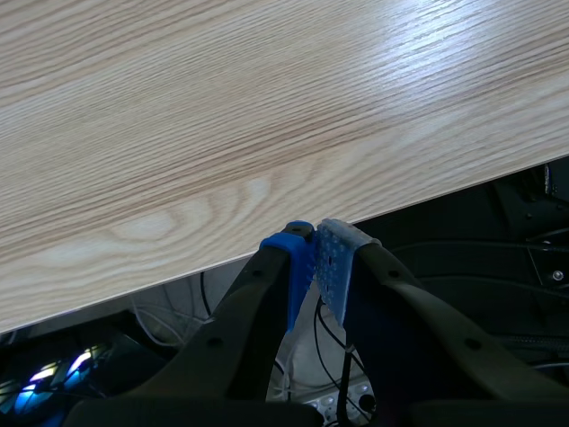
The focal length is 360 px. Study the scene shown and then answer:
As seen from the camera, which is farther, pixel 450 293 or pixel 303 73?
pixel 450 293

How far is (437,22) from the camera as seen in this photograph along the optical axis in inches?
6.50

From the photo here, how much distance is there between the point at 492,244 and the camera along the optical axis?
1.196 feet

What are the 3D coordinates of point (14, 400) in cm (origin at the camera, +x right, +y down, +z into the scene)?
(-54.7, 38.0, 70.7)

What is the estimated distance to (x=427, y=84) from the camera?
0.536 feet

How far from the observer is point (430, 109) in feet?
0.533

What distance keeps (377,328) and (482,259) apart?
0.332 m

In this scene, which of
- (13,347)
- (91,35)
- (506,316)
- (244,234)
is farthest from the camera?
(13,347)

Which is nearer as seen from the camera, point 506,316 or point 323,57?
point 323,57

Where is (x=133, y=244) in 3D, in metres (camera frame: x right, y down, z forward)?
(-0.077, 0.016, 0.180)

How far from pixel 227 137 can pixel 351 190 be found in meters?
0.066

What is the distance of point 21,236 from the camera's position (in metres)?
0.191

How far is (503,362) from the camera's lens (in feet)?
0.197

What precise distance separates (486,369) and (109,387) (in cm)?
99.1

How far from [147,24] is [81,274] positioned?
0.451 ft

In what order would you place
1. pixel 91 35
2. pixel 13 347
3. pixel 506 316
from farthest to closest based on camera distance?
pixel 13 347 > pixel 506 316 > pixel 91 35

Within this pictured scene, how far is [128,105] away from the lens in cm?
18.8

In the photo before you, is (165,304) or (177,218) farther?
(165,304)

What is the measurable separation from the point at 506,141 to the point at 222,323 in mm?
150

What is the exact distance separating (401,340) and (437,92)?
127 millimetres

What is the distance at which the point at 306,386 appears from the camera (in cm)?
89.4

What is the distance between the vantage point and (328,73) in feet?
0.563

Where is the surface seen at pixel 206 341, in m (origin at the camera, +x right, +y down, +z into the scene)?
(-0.015, 0.024, 0.067)
